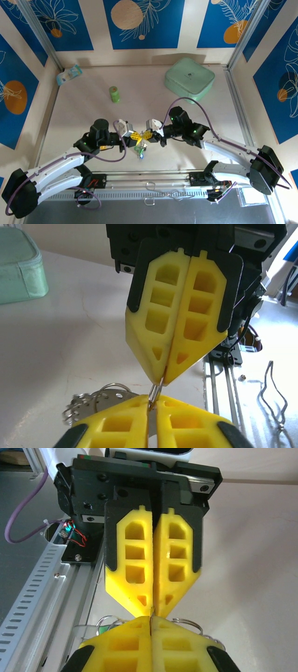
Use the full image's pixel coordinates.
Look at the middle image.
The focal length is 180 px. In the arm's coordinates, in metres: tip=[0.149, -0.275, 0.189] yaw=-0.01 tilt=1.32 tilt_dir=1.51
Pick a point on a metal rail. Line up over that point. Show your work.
Metal rail: at (219, 373)
Where the gripper would land: (152, 404)
Error right in the image ≈ 0.159 m
Error up in the image ≈ 0.173 m
Image right, in the arm's axes = (cos(yaw), sin(yaw)) = (cos(-0.01), sin(-0.01)) = (1.000, -0.010)
Image up, in the arm's axes = (-sin(yaw), cos(yaw)) = (0.010, 1.000)
Move = error right * image right + error up * image up = 0.159 * (1.000, -0.010) + 0.173 * (0.010, 1.000) = (0.161, 0.171) m
Target = tip + move = (0.149, -0.275) + (0.161, 0.171) = (0.310, -0.104) m
Distance to move = sqrt(0.161^2 + 0.171^2) = 0.235 m
Lined up before moving (within 0.02 m)? 0.235 >= 0.02, so no
